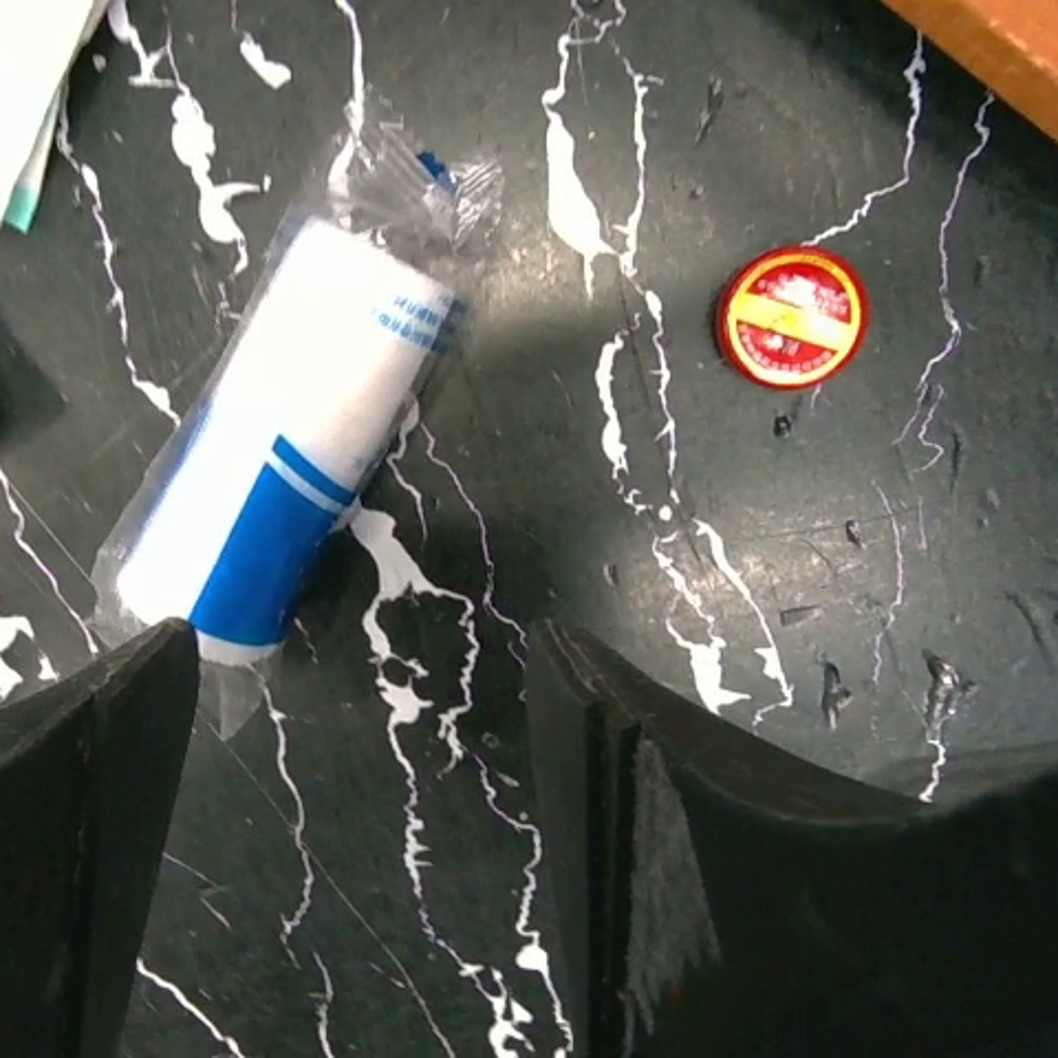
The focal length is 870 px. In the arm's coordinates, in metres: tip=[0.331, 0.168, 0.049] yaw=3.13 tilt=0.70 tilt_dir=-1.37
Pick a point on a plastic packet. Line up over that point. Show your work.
Plastic packet: at (373, 265)
Going straight down, the gripper lands at: (393, 582)
Error right in the picture ≈ 0.001 m
Error up in the picture ≈ 0.062 m
Picture right, in the arm's axes = (cos(yaw), sin(yaw)) = (cos(3.13), sin(3.13)) = (-1.000, 0.012)
Picture up, in the arm's axes = (-sin(yaw), cos(yaw)) = (-0.012, -1.000)
Move = error right × picture right + error up × picture up = 0.001 × (-1.000, 0.012) + 0.062 × (-0.012, -1.000) = (-0.002, -0.062) m
Goal = tip + move = (0.331, 0.168) + (-0.002, -0.062) = (0.329, 0.106) m
Distance to move = √((-0.002)² + (-0.062)²) = 0.062 m
Already lined up (within 0.02 m)? 0.062 ≥ 0.02, so no
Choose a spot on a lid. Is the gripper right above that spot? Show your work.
Lid: at (794, 314)
Going straight down, the gripper lands at: (393, 582)
Error right in the picture ≈ 0.074 m
Error up in the picture ≈ 0.055 m
Picture right, in the arm's axes = (cos(yaw), sin(yaw)) = (cos(3.13), sin(3.13)) = (-1.000, 0.012)
Picture up, in the arm's axes = (-sin(yaw), cos(yaw)) = (-0.012, -1.000)
Move = error right × picture right + error up × picture up = 0.074 × (-1.000, 0.012) + 0.055 × (-0.012, -1.000) = (-0.075, -0.054) m
Goal = tip + move = (0.331, 0.168) + (-0.075, -0.054) = (0.256, 0.114) m
Distance to move = √((-0.075)² + (-0.054)²) = 0.092 m
Lined up (within 0.02 m)? 0.092 ≥ 0.02, so no
